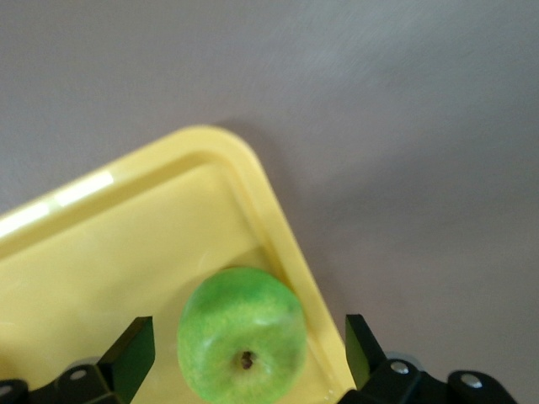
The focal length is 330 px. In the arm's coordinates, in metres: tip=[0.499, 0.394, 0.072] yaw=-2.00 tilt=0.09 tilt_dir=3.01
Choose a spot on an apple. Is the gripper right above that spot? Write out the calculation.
Apple: at (242, 333)
Where the gripper would land: (250, 314)
Error right in the image ≈ -0.005 m
Error up in the image ≈ -0.009 m
Image right, in the arm's axes = (cos(yaw), sin(yaw)) = (cos(-2.00), sin(-2.00)) = (-0.416, -0.909)
Image up, in the arm's axes = (-sin(yaw), cos(yaw)) = (0.909, -0.416)
Move = error right × image right + error up × image up = -0.005 × (-0.416, -0.909) + (-0.009) × (0.909, -0.416) = (-0.006, 0.008) m
New position = tip + move = (0.499, 0.394) + (-0.006, 0.008) = (0.493, 0.402) m
Distance to move = √((-0.006)² + 0.008²) = 0.010 m
Lined up (within 0.02 m)? 0.010 < 0.02, so yes
